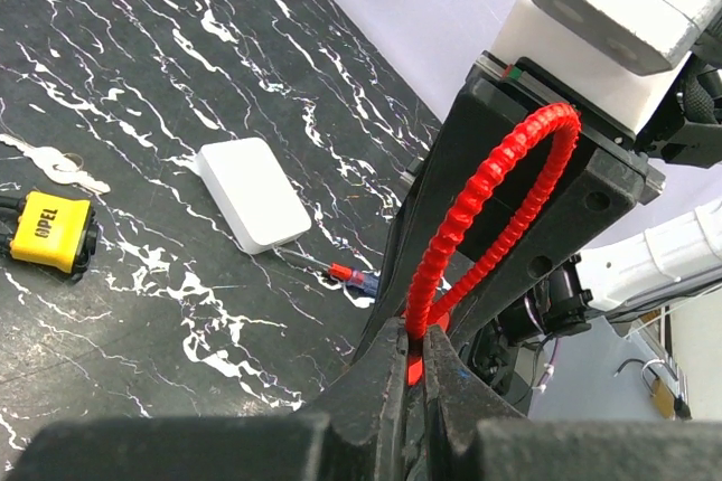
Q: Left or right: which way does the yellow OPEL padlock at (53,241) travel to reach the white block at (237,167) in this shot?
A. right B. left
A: A
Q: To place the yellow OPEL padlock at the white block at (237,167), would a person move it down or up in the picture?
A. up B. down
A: A
